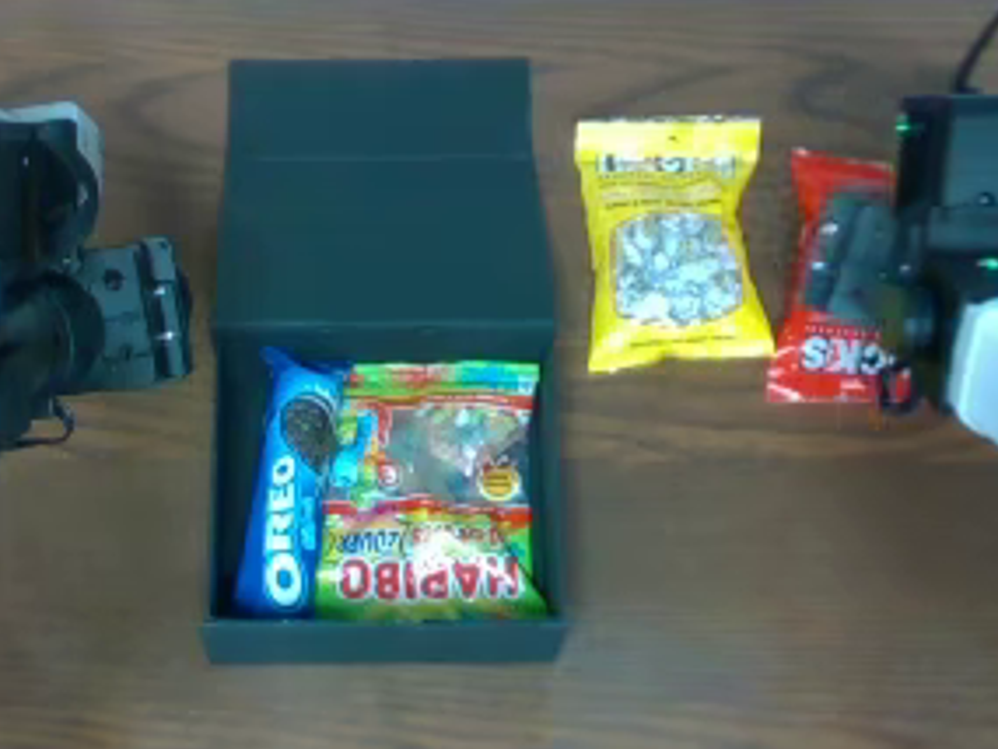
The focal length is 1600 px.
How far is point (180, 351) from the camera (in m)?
0.754
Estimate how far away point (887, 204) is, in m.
0.861
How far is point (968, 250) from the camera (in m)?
0.741
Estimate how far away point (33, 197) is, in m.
0.639
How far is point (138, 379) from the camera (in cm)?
74.1
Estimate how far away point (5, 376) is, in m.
0.593
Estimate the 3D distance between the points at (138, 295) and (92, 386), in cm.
5.0
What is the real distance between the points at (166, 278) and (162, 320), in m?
0.020
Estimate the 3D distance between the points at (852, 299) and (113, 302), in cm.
41.0
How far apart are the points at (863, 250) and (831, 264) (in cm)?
2.8
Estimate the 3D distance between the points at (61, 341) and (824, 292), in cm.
44.9
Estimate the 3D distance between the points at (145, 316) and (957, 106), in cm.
38.3
